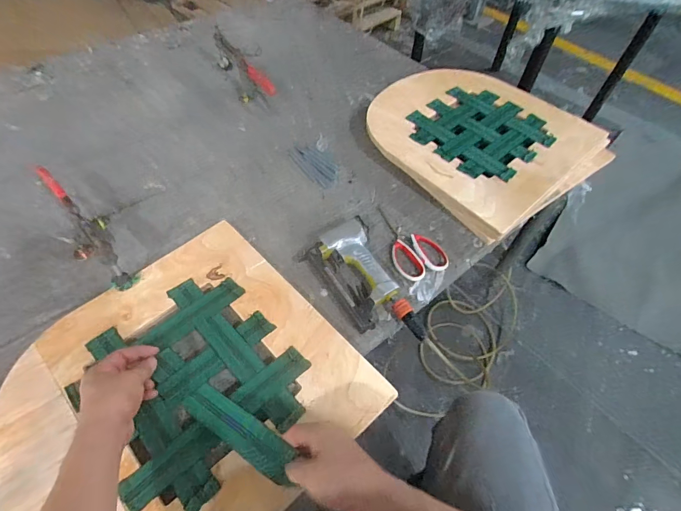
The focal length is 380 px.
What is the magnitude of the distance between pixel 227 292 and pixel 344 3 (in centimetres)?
210.6

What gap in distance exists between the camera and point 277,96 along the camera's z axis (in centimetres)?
102.0

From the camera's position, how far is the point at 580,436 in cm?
104.4

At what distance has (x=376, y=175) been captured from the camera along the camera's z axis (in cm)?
85.7

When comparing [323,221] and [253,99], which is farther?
[253,99]

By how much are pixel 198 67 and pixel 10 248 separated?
67.4 centimetres

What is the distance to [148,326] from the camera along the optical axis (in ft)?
2.008

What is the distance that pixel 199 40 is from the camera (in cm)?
116.5

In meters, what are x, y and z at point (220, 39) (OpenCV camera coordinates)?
(-0.323, -0.583, 1.038)

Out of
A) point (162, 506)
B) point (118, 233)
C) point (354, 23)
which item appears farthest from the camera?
point (354, 23)

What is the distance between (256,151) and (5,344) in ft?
1.900

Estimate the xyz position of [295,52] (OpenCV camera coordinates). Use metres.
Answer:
(-0.136, -0.614, 1.164)

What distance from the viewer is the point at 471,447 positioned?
0.537m

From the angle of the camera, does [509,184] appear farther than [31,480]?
Yes

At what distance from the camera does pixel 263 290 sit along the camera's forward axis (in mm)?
657

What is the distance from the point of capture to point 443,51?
2136mm

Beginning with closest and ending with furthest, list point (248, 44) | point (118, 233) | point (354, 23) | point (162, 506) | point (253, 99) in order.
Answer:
point (162, 506) → point (118, 233) → point (253, 99) → point (248, 44) → point (354, 23)

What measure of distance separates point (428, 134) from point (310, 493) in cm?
73.3

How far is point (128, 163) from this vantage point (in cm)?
84.4

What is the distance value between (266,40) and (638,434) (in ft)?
5.069

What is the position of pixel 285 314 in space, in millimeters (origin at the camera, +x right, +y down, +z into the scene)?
(-91, 97, 631)

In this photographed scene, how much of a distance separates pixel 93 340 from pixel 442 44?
224.6 centimetres

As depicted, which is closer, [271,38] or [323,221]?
[323,221]
